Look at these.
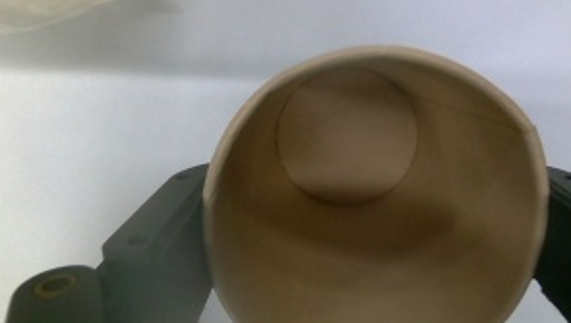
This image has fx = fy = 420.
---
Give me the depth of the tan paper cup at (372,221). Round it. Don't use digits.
fourteen centimetres
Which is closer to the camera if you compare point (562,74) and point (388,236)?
point (388,236)
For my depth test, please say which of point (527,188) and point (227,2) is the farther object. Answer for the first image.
point (227,2)
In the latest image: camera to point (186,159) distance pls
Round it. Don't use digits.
twenty-four centimetres
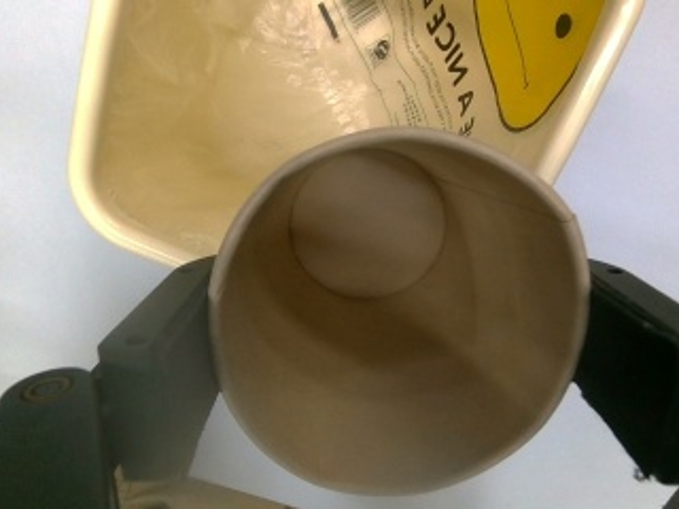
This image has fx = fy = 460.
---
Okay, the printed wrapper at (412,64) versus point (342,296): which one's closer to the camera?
point (342,296)
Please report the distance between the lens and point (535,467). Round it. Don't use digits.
thirty-eight centimetres
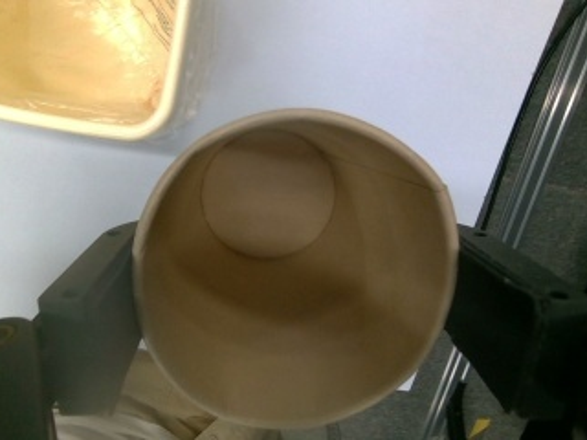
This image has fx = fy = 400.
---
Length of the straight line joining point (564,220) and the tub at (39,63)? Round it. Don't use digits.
one hundred forty-four centimetres
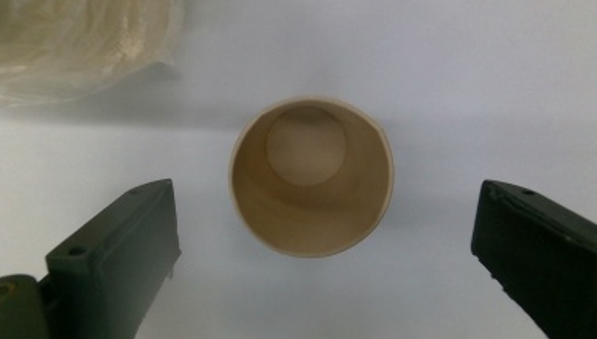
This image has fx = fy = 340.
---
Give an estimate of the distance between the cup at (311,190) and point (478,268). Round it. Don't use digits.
fourteen centimetres
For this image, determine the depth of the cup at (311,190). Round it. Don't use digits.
twenty-two centimetres
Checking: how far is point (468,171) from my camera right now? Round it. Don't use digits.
twenty-three centimetres
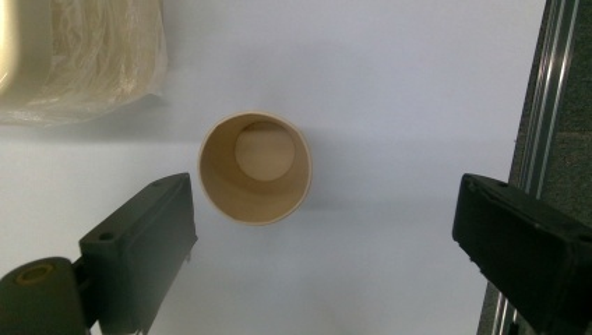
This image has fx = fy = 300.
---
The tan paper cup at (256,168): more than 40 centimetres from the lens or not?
no
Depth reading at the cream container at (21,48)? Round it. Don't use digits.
eleven centimetres
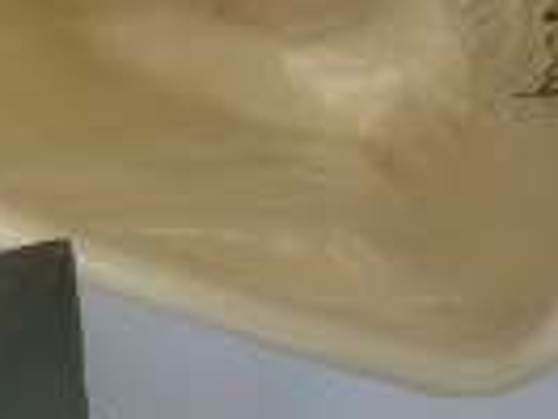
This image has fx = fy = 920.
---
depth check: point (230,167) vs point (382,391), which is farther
point (382,391)
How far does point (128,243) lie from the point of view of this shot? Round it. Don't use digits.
nineteen centimetres
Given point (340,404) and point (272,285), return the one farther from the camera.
point (340,404)
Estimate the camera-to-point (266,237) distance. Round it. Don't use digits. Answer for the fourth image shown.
sixteen centimetres
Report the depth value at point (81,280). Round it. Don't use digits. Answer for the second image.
thirty-three centimetres
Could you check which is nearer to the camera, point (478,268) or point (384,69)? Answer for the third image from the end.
point (384,69)
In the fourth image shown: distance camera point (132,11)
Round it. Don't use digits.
thirteen centimetres
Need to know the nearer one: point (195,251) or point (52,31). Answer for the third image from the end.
point (52,31)
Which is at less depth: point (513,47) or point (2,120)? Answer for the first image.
point (513,47)
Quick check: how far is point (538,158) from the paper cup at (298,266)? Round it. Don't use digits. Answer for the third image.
one hundred twenty-seven centimetres
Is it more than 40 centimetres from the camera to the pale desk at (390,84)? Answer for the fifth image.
no
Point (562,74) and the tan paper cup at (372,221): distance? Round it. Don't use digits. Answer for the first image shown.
fourteen centimetres
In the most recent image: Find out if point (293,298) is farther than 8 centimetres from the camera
yes
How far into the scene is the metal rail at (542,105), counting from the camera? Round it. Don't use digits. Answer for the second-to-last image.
ninety-eight centimetres
